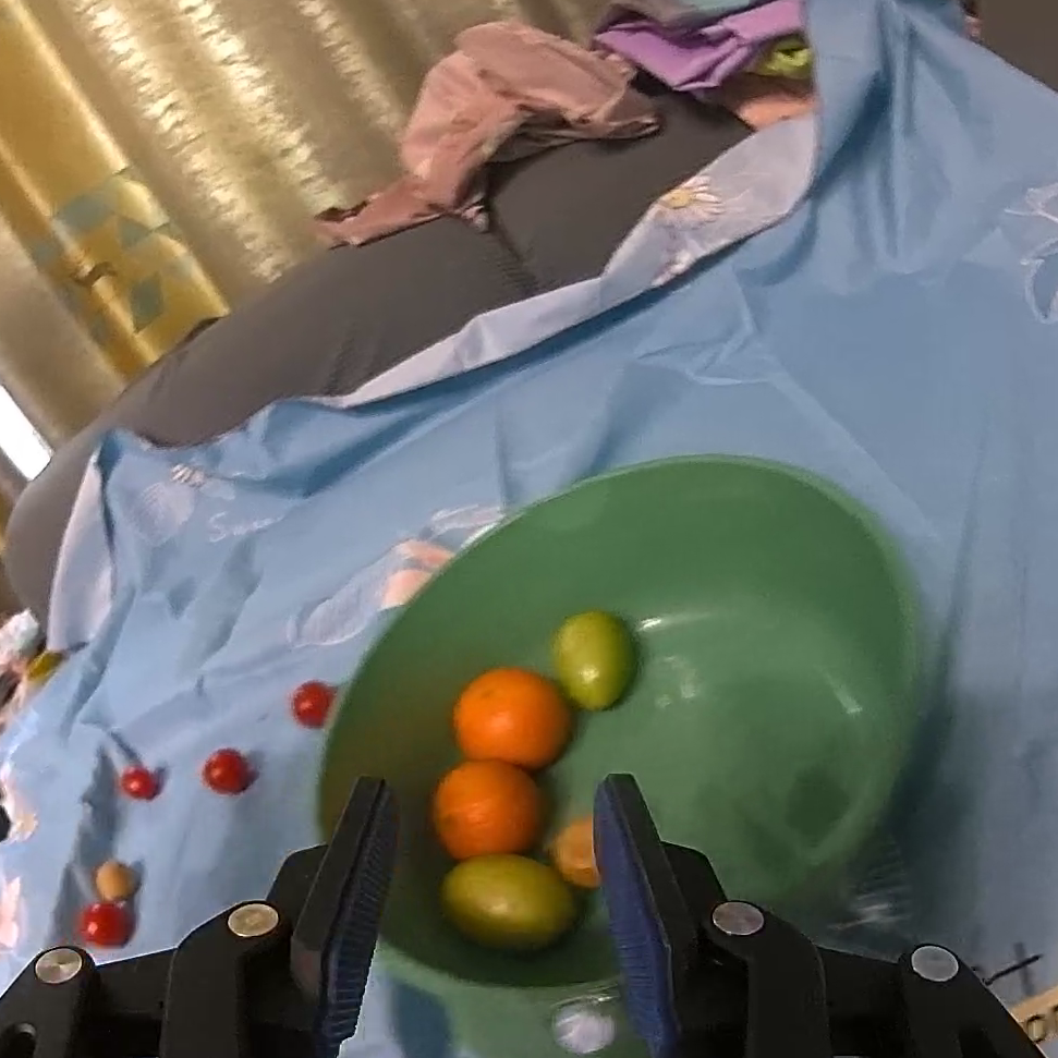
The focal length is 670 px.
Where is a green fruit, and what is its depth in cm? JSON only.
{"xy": [592, 646], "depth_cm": 27.8}
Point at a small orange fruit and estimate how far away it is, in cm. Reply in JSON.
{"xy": [513, 716], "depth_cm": 26.5}
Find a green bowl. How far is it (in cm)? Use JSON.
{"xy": [762, 726], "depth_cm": 23.3}
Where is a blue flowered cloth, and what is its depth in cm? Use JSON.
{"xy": [961, 298], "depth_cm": 37.0}
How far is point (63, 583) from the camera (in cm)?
70.2
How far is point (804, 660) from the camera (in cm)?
23.4
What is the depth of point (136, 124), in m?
0.748
